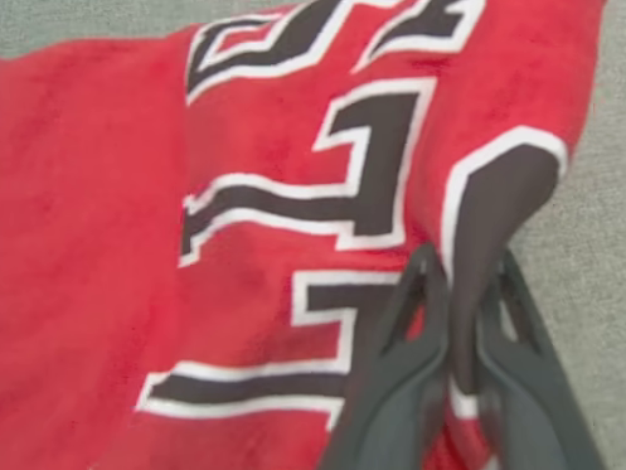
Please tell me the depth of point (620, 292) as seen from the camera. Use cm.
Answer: Estimated at 15.2 centimetres.
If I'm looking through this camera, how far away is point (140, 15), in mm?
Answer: Maybe 230 millimetres.
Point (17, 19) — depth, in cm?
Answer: Looks like 23.6 centimetres.
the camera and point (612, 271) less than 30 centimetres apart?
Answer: yes
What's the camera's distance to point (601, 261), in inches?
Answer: Its depth is about 6.2 inches.
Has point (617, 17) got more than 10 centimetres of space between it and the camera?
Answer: yes
